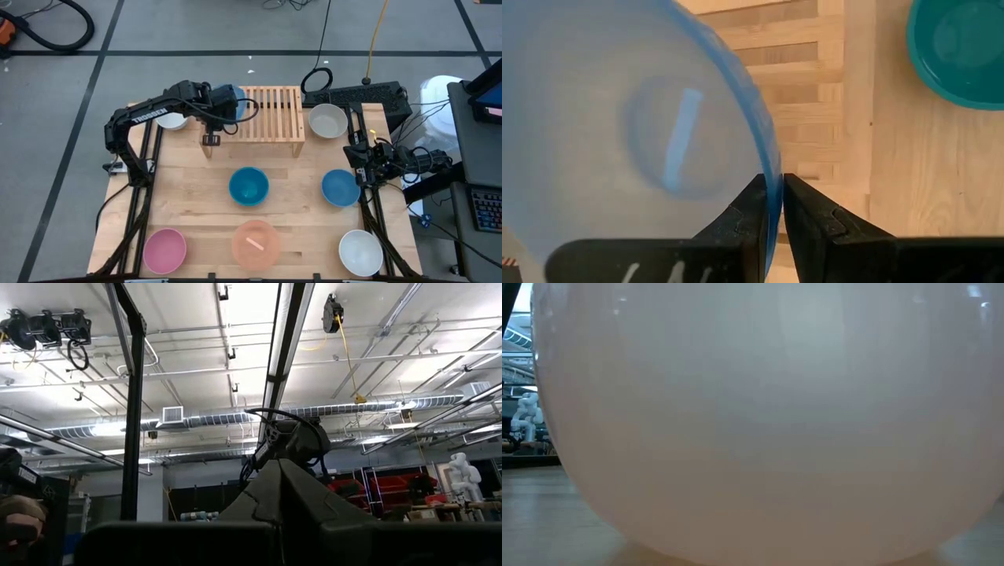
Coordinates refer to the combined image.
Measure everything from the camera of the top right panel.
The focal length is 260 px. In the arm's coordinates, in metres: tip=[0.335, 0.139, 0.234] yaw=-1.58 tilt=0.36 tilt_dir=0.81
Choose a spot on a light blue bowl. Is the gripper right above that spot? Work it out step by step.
Light blue bowl: pixel (621, 134)
Spot straight below the gripper: (797, 161)
Error right in the image ≈ -0.110 m
Error up in the image ≈ 0.021 m
Image right, in the arm's axes = (cos(yaw), sin(yaw)) = (cos(-1.58), sin(-1.58)) = (-0.009, -1.000)
Image up, in the arm's axes = (-sin(yaw), cos(yaw)) = (1.000, -0.009)
Move = error right * image right + error up * image up = -0.110 * (-0.009, -1.000) + 0.021 * (1.000, -0.009) = (0.022, 0.110) m
Target = tip + move = (0.335, 0.139) + (0.022, 0.110) = (0.357, 0.249) m
Length of the move = sqrt(0.022^2 + 0.110^2) = 0.112 m
Lined up (within 0.02 m)? 0.112 >= 0.02, so no
